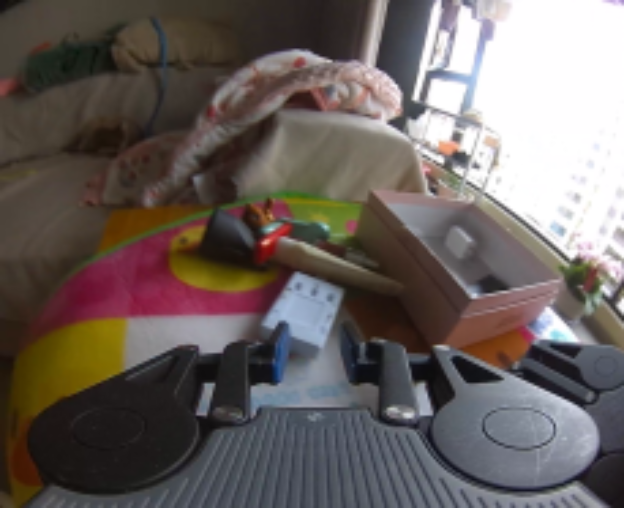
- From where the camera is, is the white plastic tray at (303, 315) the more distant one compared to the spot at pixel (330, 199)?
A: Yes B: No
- B
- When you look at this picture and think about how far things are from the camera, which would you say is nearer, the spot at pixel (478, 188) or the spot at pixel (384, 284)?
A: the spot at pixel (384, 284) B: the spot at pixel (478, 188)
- A
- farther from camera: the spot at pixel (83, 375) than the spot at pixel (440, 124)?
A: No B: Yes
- A
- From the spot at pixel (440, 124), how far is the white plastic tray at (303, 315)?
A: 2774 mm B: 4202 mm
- A
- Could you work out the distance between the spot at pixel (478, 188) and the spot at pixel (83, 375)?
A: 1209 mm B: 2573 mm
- B
